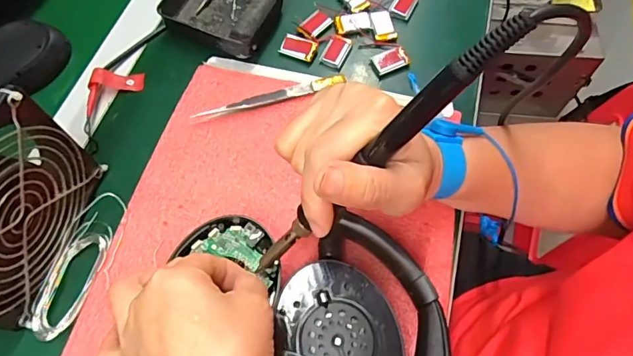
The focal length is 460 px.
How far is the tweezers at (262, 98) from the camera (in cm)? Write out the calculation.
Edge pixels: (193, 118), (344, 79)
Real span parallel to the image plane ≈ 12.9 cm
Span in pixels = sqrt((344 - 193)^2 + (118 - 79)^2) = 156 px
Distance from the camera = focal length * real span / span in pixels = 460 * 12.9 / 156 = 38.0 cm
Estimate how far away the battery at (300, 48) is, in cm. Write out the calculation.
Edge pixels: (281, 42), (316, 54)
Real span parallel to the image plane ≈ 3.3 cm
Span in pixels = sqrt((316 - 281)^2 + (54 - 42)^2) = 37 px
Distance from the camera = focal length * real span / span in pixels = 460 * 3.3 / 37 = 41.0 cm
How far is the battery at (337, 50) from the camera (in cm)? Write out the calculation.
Edge pixels: (343, 36), (329, 67)
Real span parallel to the image plane ≈ 3.0 cm
Span in pixels = sqrt((343 - 329)^2 + (67 - 36)^2) = 34 px
Distance from the camera = focal length * real span / span in pixels = 460 * 3.0 / 34 = 40.6 cm
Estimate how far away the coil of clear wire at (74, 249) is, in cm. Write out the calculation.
Edge pixels: (116, 193), (36, 339)
Real span parallel to the image plane ≈ 11.4 cm
Span in pixels = sqrt((116 - 36)^2 + (339 - 193)^2) = 166 px
Distance from the camera = focal length * real span / span in pixels = 460 * 11.4 / 166 = 31.6 cm
